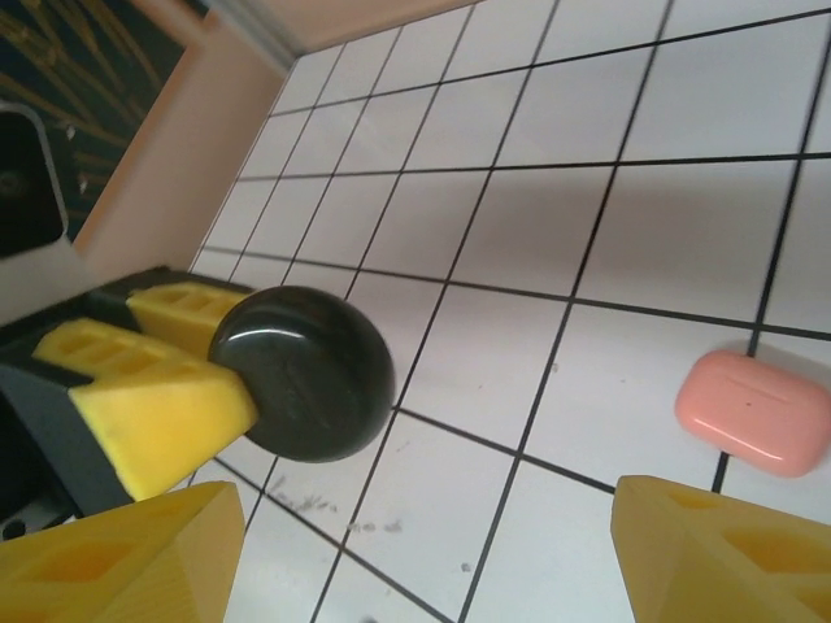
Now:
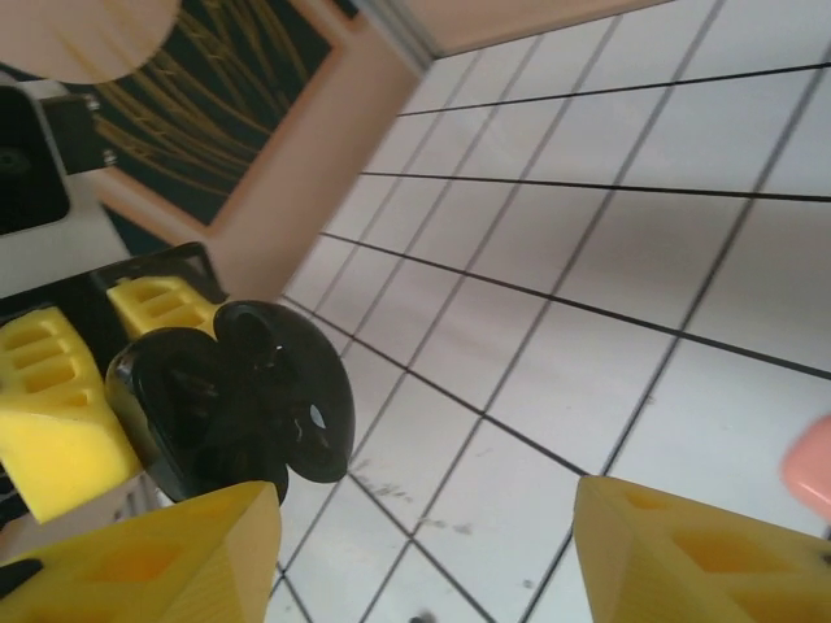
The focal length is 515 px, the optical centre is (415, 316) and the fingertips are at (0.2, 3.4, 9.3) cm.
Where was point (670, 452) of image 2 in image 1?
[579, 413]
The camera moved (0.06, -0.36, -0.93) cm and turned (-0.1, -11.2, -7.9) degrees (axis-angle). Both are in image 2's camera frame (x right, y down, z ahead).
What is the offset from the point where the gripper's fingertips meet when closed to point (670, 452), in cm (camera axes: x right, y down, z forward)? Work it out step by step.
In image 1: (579, 413)
Lens distortion: small, but there's too little parallax to triangulate reliably
Depth ≈ 27.4 cm
Right of the camera = (x − centre x) × depth ÷ focal length = (670 − 415) × 27.4 ÷ 515 = 13.6 cm
Down from the camera = (y − centre y) × depth ÷ focal length = (452 − 316) × 27.4 ÷ 515 = 7.2 cm
From the fingertips = (right, down, depth) − fingertips = (13.6, 7.2, 27.4) − (0.2, 3.4, 9.3) = (13.4, 3.8, 18.1) cm
Would the fingertips close on that exact spot? no
